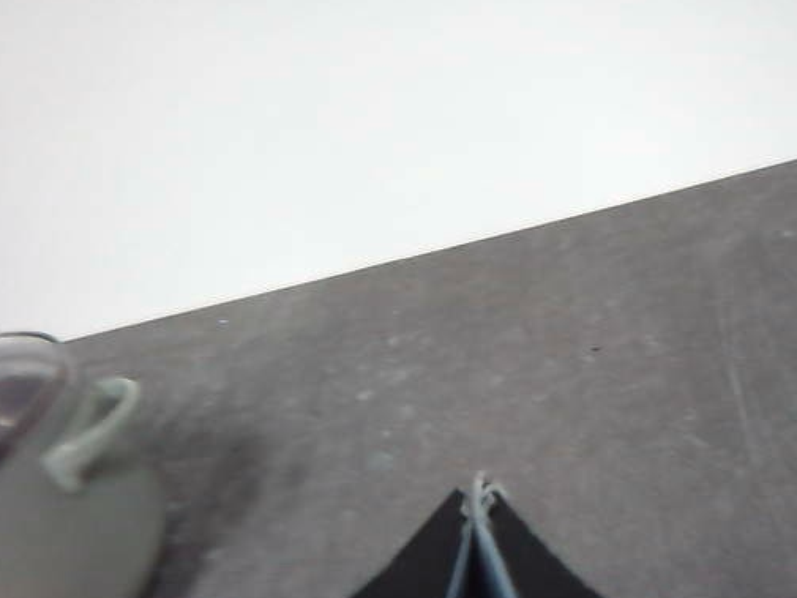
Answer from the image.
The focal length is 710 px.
In image terms, the vertical direction the lid at <18, 373> must move to reach the pot at <63, 499> is down.
The gripper lines up with the lid at <18, 373> by moving to the left.
Relative to the pot at <63, 499>, the gripper is on the right.
